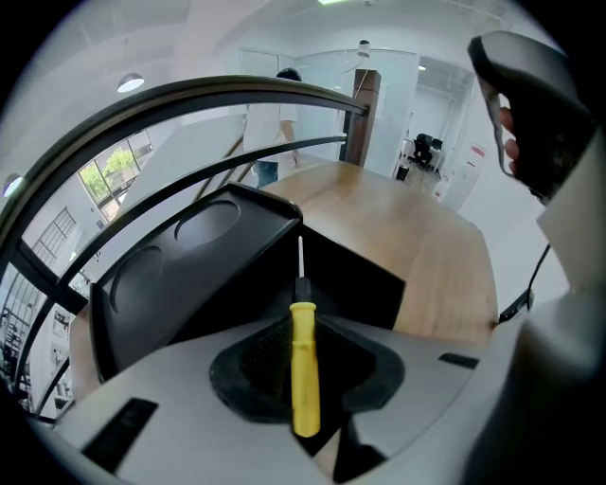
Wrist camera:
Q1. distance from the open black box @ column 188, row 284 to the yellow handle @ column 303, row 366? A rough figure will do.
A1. approximately 115mm

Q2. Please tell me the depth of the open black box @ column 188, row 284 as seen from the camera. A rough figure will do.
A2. approximately 105mm

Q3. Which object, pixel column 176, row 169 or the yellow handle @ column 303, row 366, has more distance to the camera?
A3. pixel column 176, row 169

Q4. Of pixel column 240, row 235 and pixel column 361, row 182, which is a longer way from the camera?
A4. pixel column 361, row 182

